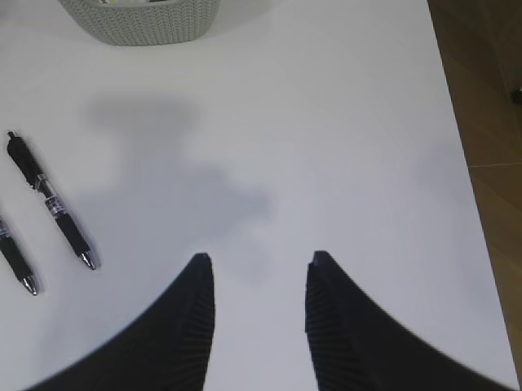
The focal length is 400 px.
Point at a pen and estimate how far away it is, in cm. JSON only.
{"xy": [19, 151], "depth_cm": 35.4}
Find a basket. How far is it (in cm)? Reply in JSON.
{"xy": [169, 20], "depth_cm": 35.5}
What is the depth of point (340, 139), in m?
0.394
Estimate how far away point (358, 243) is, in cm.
36.8
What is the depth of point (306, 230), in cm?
36.7
